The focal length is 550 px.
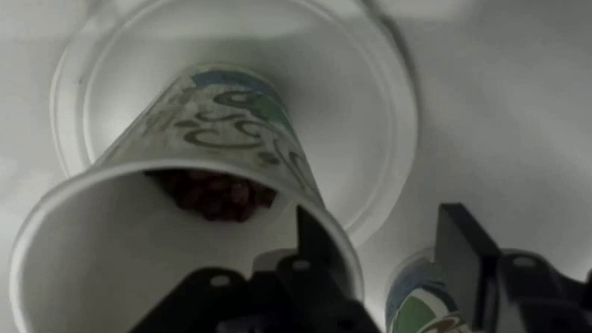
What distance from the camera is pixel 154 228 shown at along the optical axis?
21.3 cm

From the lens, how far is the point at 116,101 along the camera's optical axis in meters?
0.228

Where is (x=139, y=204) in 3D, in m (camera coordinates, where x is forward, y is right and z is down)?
(0.213, -0.061, 0.015)

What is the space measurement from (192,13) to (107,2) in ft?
0.108

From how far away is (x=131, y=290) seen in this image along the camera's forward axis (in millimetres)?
186

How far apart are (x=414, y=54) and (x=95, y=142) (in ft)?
0.463

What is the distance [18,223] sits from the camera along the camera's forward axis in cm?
26.0

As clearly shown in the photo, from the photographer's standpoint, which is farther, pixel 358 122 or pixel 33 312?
pixel 358 122

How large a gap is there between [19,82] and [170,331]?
6.65 inches

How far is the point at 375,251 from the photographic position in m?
0.268

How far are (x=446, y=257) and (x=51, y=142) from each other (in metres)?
0.174

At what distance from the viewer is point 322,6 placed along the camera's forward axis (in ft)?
0.686

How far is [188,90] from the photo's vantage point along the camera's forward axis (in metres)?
0.190

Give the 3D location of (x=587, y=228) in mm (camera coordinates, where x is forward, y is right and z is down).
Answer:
(262, 138, 30)

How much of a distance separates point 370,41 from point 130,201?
0.367 feet

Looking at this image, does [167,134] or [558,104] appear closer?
[167,134]

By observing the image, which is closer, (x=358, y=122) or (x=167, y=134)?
(x=167, y=134)

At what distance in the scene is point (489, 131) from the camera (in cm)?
23.8

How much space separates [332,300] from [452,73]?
0.143 metres

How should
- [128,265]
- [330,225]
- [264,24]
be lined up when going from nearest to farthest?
[330,225]
[128,265]
[264,24]

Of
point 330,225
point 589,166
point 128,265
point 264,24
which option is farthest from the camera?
point 589,166

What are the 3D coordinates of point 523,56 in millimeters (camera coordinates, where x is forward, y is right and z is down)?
(222, 91, -44)

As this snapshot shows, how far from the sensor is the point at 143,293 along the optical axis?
0.618 ft
